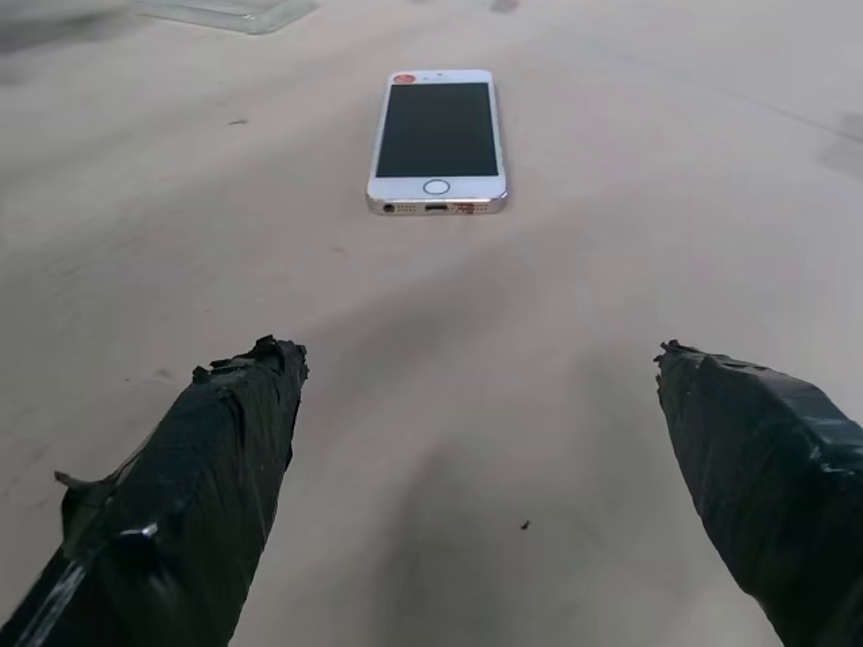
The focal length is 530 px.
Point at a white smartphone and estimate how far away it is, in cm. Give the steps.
Position in the image: (438, 154)
Edges: (376, 142), (500, 142)
Apparent span = 500 − 376 = 124 px
Actual span ≈ 5.6 cm
Depth = focal length × actual span ÷ apparent span = 530 × 5.6 ÷ 124 = 23.9 cm
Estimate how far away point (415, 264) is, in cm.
19.5
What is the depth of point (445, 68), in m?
0.31
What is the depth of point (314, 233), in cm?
21.0
